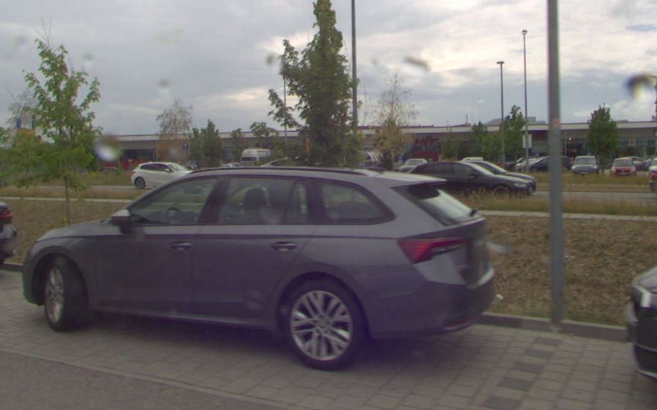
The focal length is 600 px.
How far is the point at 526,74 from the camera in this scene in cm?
4354

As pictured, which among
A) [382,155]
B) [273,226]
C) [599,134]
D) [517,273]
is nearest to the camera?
[273,226]

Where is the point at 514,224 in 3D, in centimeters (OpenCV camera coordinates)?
(418, 41, 1362)

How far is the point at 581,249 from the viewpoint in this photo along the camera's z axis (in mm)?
12368

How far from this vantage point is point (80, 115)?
14797 mm

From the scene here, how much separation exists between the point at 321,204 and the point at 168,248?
139cm

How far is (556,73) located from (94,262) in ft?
15.3

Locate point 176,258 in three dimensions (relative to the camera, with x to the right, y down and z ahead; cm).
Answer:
(-124, 41, 491)

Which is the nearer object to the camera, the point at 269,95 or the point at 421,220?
the point at 421,220

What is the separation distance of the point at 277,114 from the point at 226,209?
6475 mm

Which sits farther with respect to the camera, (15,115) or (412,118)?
(15,115)

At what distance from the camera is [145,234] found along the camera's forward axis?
5.08 metres

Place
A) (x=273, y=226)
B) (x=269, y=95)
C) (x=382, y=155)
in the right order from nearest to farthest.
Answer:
(x=273, y=226)
(x=269, y=95)
(x=382, y=155)

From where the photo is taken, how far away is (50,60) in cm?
1401

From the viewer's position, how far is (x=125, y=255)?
203 inches

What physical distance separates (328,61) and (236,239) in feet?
24.2

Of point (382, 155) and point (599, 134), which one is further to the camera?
point (382, 155)

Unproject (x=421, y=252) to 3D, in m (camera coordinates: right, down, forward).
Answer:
(0.65, 0.32, 4.23)

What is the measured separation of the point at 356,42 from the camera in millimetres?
15909

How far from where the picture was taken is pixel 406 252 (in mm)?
4264

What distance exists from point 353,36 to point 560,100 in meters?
10.7

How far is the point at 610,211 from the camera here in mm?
16119

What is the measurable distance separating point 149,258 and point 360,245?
6.12ft
